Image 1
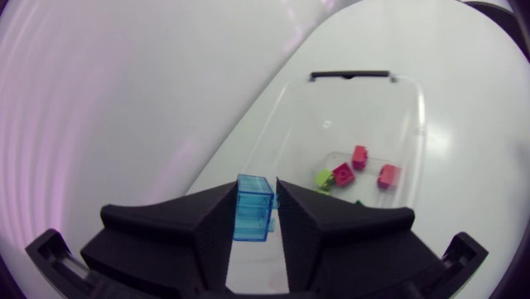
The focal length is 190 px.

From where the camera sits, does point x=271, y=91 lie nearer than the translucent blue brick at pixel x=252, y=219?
no
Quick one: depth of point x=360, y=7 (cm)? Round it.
55
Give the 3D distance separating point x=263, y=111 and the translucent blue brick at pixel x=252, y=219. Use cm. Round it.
45
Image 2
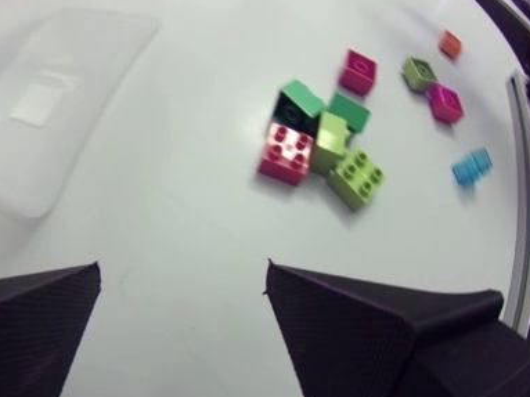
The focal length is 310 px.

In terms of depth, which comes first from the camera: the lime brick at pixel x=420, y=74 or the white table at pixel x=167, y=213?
white table
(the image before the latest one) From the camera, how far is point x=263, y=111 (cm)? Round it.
54
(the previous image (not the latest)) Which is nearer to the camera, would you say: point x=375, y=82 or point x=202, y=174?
point x=375, y=82
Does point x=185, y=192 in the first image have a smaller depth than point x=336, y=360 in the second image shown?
no
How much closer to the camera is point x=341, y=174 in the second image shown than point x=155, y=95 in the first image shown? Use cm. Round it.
20
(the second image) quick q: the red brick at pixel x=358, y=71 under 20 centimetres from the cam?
no
